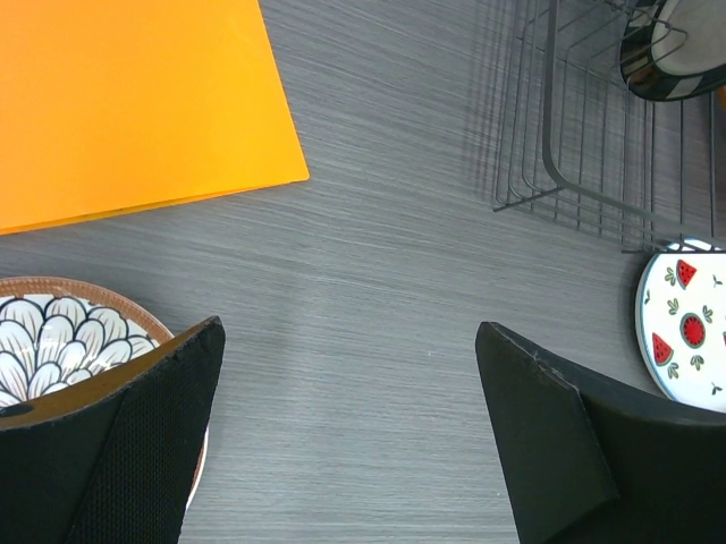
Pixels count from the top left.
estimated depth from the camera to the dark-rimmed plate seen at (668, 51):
46.2 centimeters.
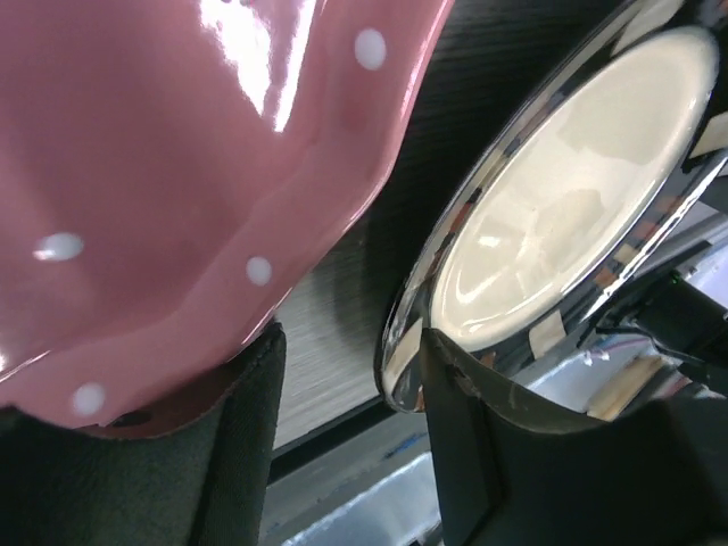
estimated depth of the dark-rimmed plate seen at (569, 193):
19.5 centimeters.
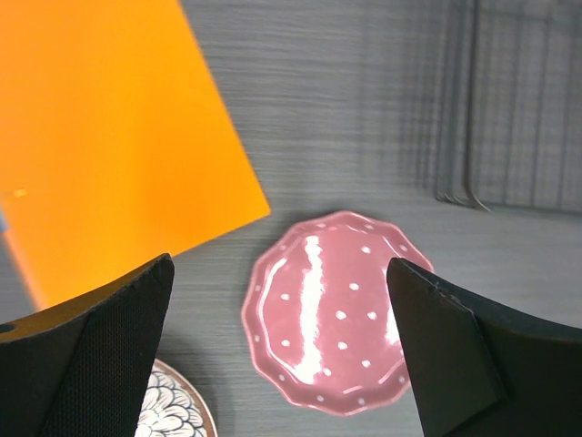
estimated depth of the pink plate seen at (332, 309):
36.0 centimeters.
